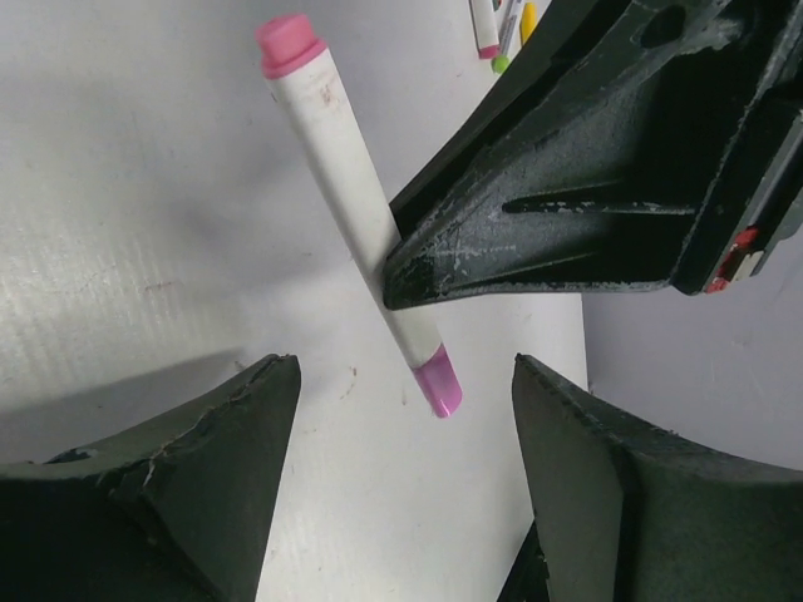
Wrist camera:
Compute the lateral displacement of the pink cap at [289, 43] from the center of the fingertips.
left: 2.0 centimetres

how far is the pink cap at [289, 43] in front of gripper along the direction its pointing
roughly 0.6 centimetres

